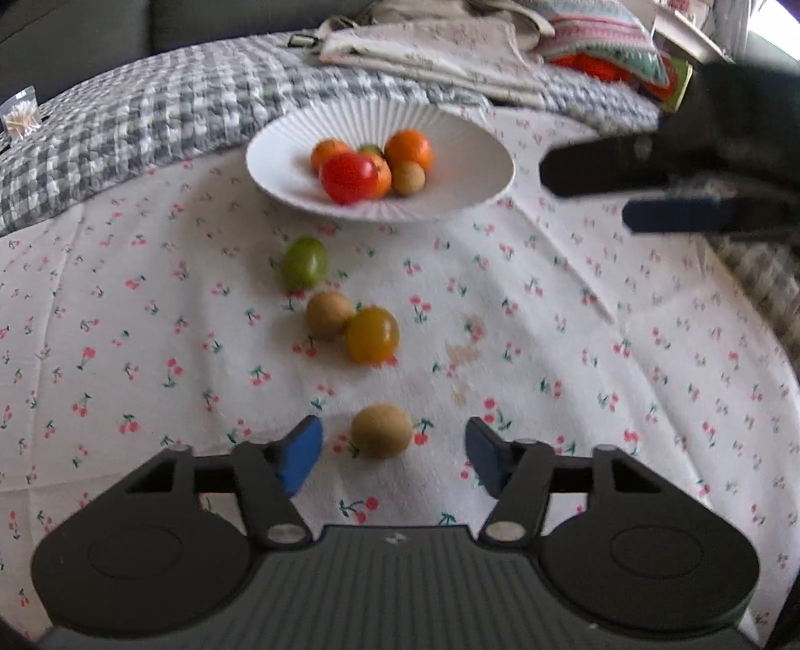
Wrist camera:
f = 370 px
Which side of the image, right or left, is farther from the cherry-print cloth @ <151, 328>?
right

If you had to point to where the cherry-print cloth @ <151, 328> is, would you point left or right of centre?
left

